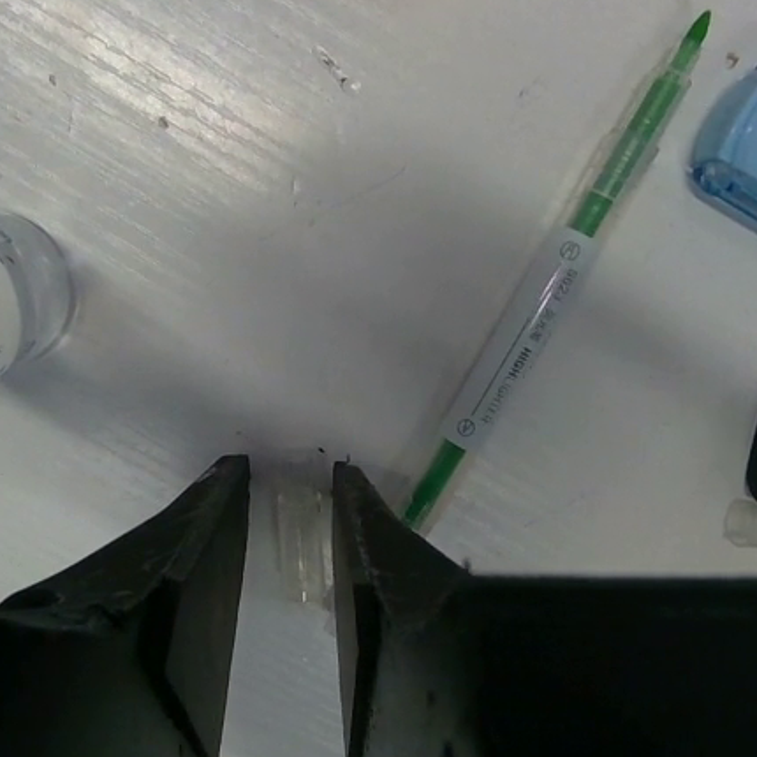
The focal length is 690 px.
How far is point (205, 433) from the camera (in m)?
0.148
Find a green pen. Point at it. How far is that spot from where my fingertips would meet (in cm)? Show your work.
Where the fingertips would meet: pixel (285, 476), depth ≈ 14.9 cm
Green pen: pixel (565, 256), depth ≈ 14.1 cm
Forward = object depth - fingertip depth = 14.1 - 14.9 = -0.8 cm
Right of the fingertips ≈ 5.8 cm
Down from the fingertips ≈ -4.6 cm
Distance = sqrt(forward^2 + right^2 + down^2) = sqrt((-0.8)^2 + 5.8^2 + (-4.6)^2) = 7.4 cm
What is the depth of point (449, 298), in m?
0.142
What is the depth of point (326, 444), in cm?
15.0
